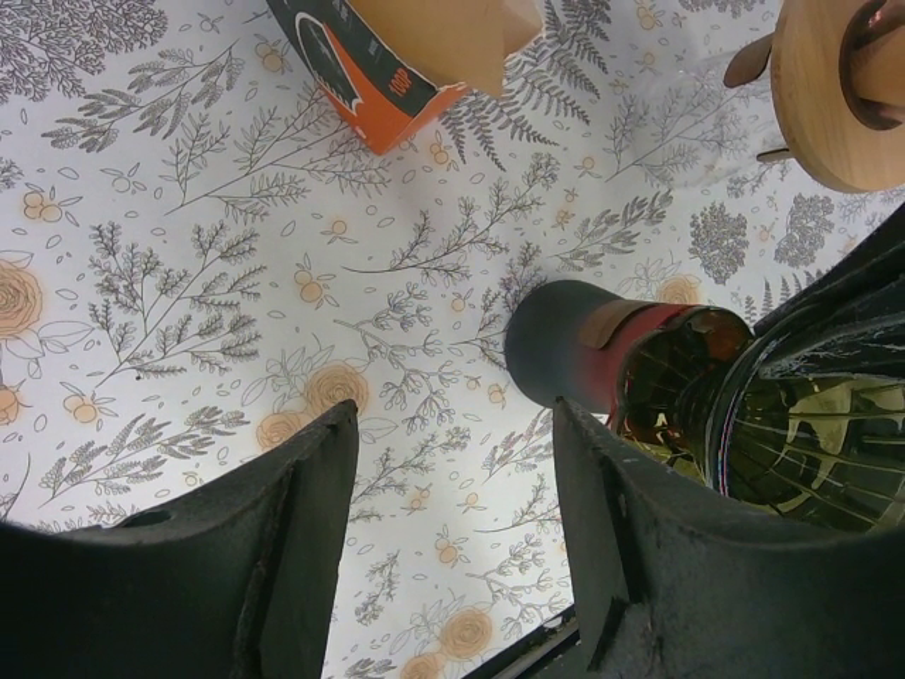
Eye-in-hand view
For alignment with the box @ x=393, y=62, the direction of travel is left.
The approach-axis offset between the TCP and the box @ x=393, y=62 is 13.7 centimetres.
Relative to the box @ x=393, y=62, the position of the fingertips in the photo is lower.
